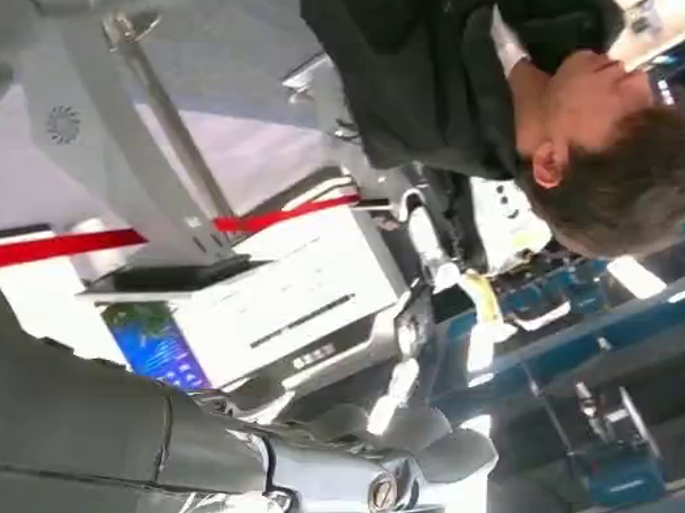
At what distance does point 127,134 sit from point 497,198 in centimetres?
126.0

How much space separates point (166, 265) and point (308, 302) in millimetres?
5143

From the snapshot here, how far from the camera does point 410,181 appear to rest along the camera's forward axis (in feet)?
6.817

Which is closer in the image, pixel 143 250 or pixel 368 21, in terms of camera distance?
pixel 368 21

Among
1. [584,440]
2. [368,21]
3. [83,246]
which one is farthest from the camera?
[584,440]

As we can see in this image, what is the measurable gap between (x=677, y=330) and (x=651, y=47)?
1.657 meters

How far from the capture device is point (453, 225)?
6.810 ft

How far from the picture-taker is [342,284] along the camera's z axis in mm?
6436

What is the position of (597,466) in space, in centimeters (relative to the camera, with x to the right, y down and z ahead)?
(93.2, 76.8, 201.9)

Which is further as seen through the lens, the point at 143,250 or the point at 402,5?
the point at 143,250

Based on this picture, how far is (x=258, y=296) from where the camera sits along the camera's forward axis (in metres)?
6.542

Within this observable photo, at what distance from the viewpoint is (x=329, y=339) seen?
21.322 ft

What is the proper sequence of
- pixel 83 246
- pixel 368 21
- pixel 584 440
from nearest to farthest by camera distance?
1. pixel 368 21
2. pixel 83 246
3. pixel 584 440

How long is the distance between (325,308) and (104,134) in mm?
5245

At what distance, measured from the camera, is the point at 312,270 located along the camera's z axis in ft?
21.116

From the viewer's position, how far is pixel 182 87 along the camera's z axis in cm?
285.1

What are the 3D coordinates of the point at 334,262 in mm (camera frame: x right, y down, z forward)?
(-86, 70, 6402)

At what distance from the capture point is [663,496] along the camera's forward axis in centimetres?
203.1

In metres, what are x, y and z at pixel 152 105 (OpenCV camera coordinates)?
(-0.649, -0.517, 1.965)

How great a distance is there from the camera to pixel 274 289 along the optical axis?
6.511 meters

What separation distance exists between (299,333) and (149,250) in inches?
207.38

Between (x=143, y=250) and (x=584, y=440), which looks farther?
(x=584, y=440)

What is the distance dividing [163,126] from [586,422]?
6.242 feet
